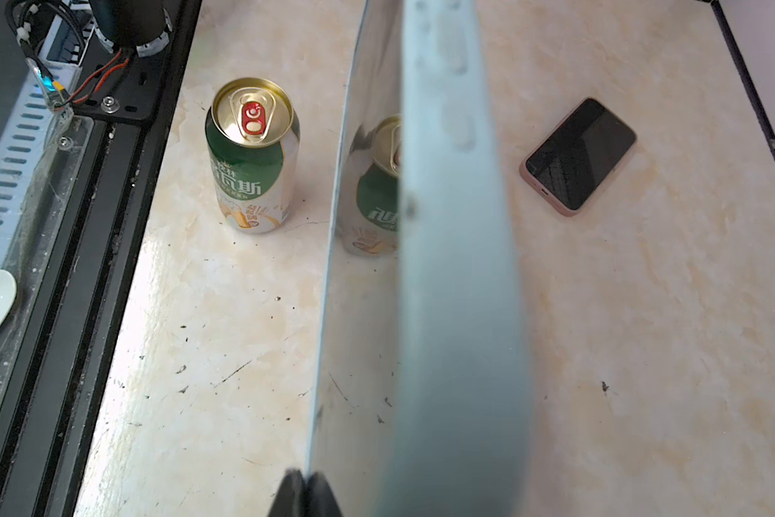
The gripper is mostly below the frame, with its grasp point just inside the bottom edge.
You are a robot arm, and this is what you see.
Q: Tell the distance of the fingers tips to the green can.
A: 22.1 cm
